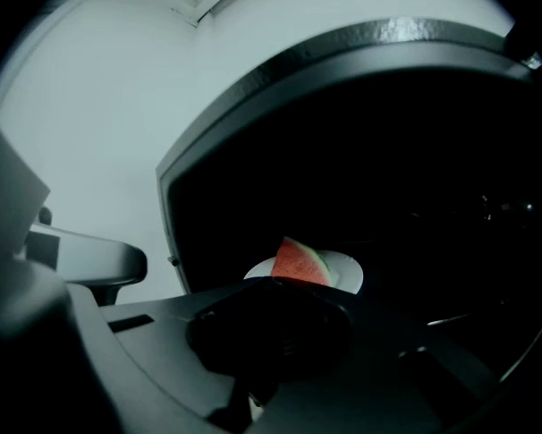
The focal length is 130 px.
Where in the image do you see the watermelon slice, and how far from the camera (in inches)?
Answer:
x=298, y=262, 6.1 in
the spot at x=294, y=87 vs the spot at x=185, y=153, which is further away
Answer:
spot at x=185, y=153
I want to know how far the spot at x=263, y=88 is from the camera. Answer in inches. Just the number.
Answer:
1.8
